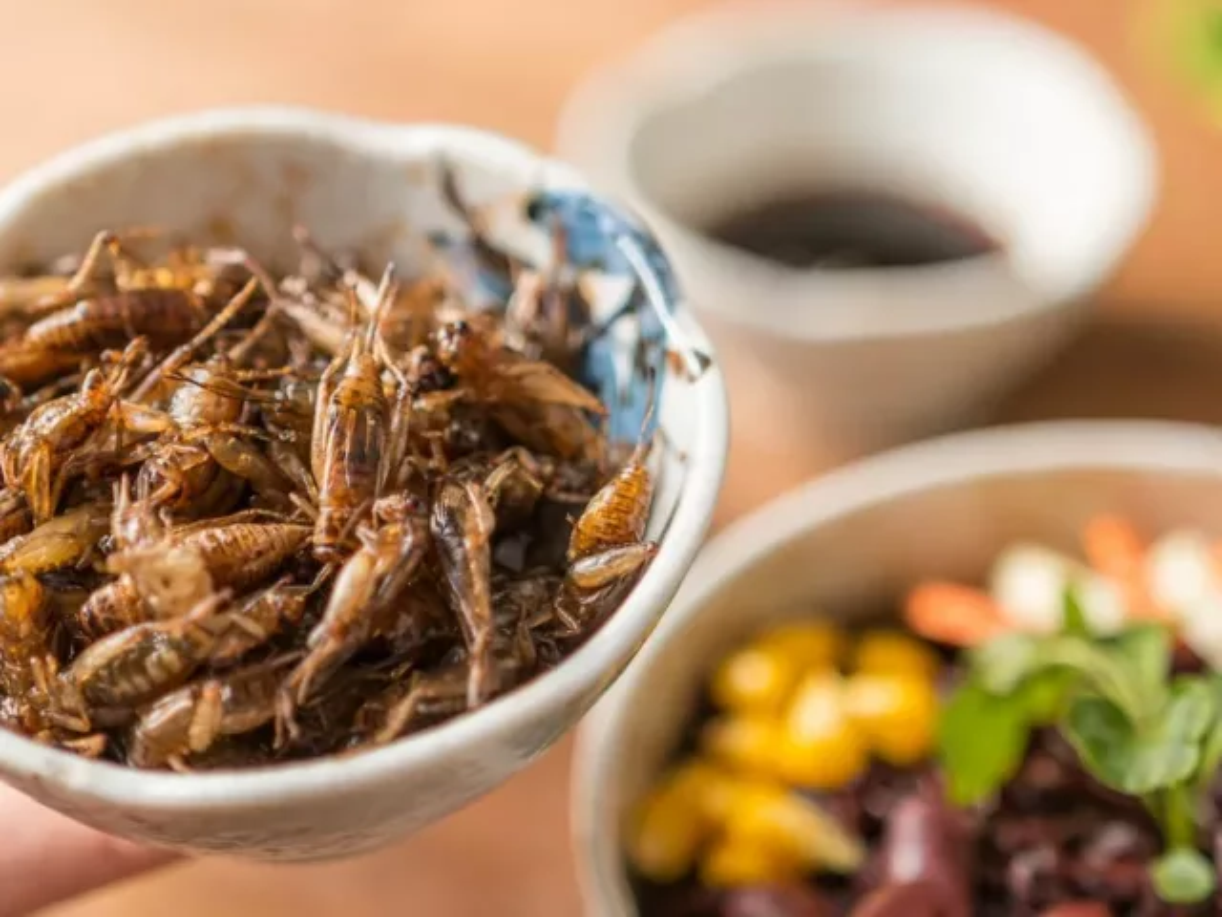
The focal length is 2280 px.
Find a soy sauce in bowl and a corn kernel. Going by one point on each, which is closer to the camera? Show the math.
Soy sauce in bowl: at (848, 232), depth ≈ 24.8 cm
Corn kernel: at (791, 828), depth ≈ 20.4 cm
Depths: 20.4 < 24.8
Answer: corn kernel
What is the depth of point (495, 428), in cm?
15.9
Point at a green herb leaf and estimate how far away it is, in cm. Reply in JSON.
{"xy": [1142, 742], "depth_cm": 19.1}
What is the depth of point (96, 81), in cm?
27.5
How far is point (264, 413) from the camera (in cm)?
15.3
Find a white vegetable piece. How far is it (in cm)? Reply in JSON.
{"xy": [1047, 587], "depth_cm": 21.6}
